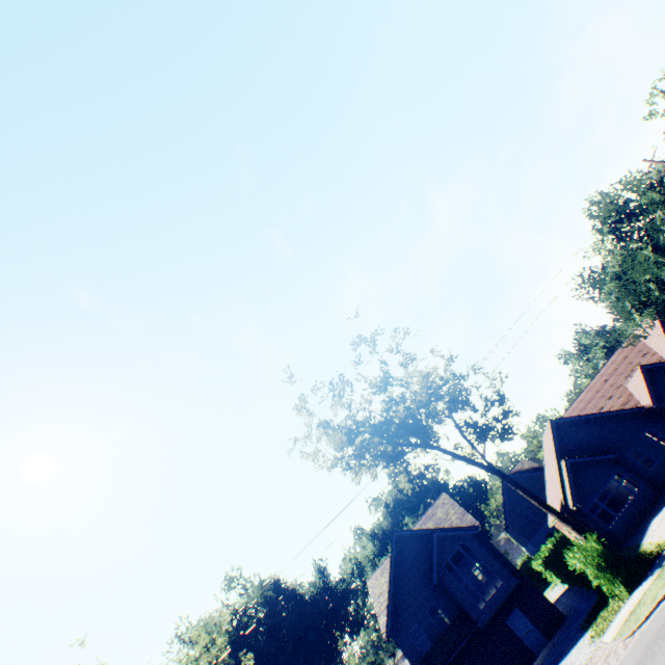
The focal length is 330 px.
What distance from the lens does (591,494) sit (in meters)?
24.2

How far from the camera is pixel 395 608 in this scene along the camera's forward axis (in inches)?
1018

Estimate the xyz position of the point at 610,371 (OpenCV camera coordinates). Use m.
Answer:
(27.17, 3.81, 32.50)

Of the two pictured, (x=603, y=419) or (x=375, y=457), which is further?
(x=603, y=419)

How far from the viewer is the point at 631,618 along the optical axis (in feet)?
43.8

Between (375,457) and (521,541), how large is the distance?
180 feet

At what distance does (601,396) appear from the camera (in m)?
30.9

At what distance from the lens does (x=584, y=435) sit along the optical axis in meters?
27.2

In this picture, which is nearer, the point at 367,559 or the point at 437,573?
the point at 437,573

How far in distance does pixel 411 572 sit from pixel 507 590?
22.7 feet

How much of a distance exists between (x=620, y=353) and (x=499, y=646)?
2815 centimetres

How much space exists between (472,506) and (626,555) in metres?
42.8

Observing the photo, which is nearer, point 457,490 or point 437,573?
point 437,573

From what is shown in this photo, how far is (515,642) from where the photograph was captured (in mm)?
22453

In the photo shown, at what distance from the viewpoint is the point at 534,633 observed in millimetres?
22438

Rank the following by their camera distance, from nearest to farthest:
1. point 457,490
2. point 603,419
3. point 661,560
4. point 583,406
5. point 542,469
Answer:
point 661,560
point 603,419
point 583,406
point 542,469
point 457,490

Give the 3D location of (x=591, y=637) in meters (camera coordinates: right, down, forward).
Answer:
(12.39, 14.57, 15.89)

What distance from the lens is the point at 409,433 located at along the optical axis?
25.6 meters

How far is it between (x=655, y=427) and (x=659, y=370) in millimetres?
4591

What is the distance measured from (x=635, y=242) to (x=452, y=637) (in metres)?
35.2

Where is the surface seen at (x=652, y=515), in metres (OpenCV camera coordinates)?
(20.46, 11.75, 21.30)

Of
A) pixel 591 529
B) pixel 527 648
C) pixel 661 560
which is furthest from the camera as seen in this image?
pixel 591 529

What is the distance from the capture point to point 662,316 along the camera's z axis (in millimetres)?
24969
